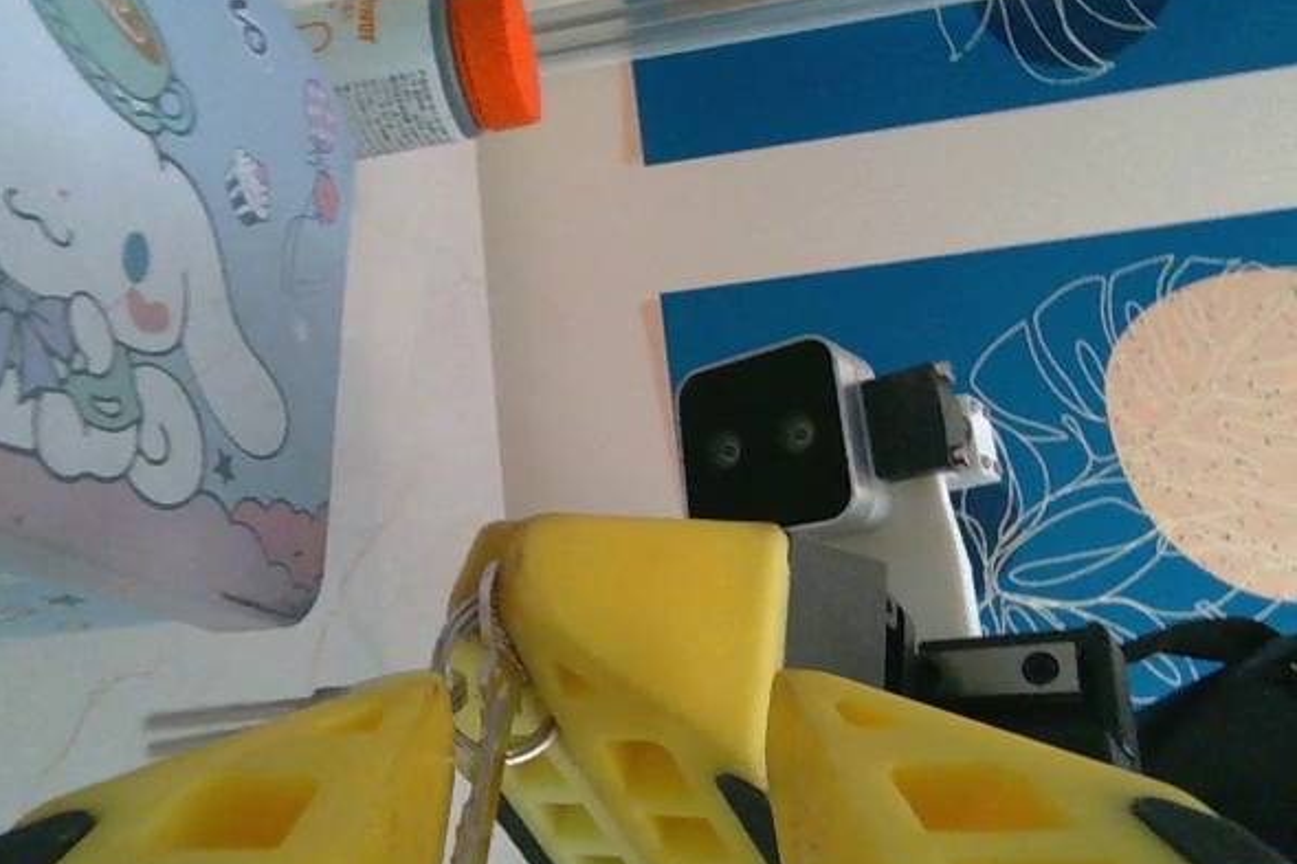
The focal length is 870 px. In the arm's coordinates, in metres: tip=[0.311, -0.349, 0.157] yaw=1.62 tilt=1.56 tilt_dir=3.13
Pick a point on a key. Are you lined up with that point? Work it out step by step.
Key: at (482, 761)
Going straight down, the gripper lands at: (36, 782)
Error right in the picture ≈ 0.019 m
Error up in the picture ≈ 0.011 m
Picture right, in the arm's axes = (cos(yaw), sin(yaw)) = (cos(1.62), sin(1.62)) = (-0.049, 0.999)
Picture up, in the arm's axes = (-sin(yaw), cos(yaw)) = (-0.999, -0.049)
Move = error right × picture right + error up × picture up = 0.019 × (-0.049, 0.999) + 0.011 × (-0.999, -0.049) = (-0.012, 0.018) m
Target = tip + move = (0.311, -0.349) + (-0.012, 0.018) = (0.299, -0.331) m
Length of the move = √((-0.012)² + 0.018²) = 0.022 m
Lined up (within 0.02 m)? 0.022 ≥ 0.02, so no
